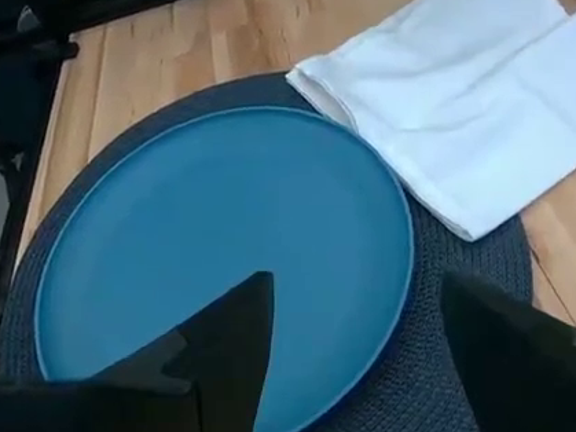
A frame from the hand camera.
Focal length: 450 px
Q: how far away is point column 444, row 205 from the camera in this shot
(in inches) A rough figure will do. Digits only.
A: 12
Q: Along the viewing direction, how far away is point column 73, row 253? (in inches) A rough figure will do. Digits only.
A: 14
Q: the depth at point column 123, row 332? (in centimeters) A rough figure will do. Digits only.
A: 31
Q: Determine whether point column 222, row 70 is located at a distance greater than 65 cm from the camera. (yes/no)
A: No.
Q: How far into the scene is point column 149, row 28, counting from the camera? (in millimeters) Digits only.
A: 541
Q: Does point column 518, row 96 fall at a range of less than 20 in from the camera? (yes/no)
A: Yes.
